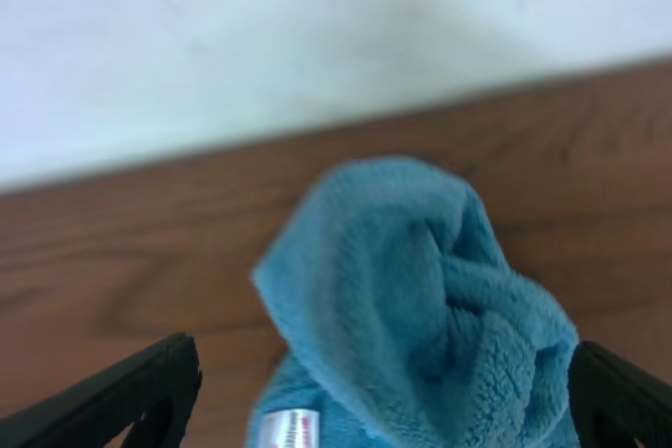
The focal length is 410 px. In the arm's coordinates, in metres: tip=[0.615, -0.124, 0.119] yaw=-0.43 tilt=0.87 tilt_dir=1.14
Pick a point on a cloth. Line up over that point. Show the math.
Cloth: at (432, 340)
Where the gripper would land: (379, 386)
Error right in the picture ≈ 0.021 m
Error up in the picture ≈ 0.019 m
Picture right, in the arm's axes = (cos(yaw), sin(yaw)) = (cos(-0.43), sin(-0.43)) = (0.909, -0.417)
Picture up, in the arm's axes = (-sin(yaw), cos(yaw)) = (0.417, 0.909)
Move = error right * picture right + error up * picture up = 0.021 * (0.909, -0.417) + 0.019 * (0.417, 0.909) = (0.027, 0.009) m
Goal = tip + move = (0.615, -0.124) + (0.027, 0.009) = (0.642, -0.115) m
Length of the move = sqrt(0.027^2 + 0.009^2) = 0.028 m
Lined up already (within 0.02 m)? 0.028 >= 0.02, so no
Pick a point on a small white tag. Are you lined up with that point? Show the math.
Small white tag: at (289, 427)
Where the gripper would land: (379, 386)
Error right in the picture ≈ -0.042 m
Error up in the picture ≈ -0.016 m
Picture right, in the arm's axes = (cos(yaw), sin(yaw)) = (cos(-0.43), sin(-0.43)) = (0.909, -0.417)
Picture up, in the arm's axes = (-sin(yaw), cos(yaw)) = (0.417, 0.909)
Move = error right * picture right + error up * picture up = -0.042 * (0.909, -0.417) + (-0.016) * (0.417, 0.909) = (-0.045, 0.003) m
Goal = tip + move = (0.615, -0.124) + (-0.045, 0.003) = (0.570, -0.121) m
Length of the move = sqrt((-0.045)^2 + 0.003^2) = 0.045 m
Lined up (within 0.02 m)? 0.045 >= 0.02, so no
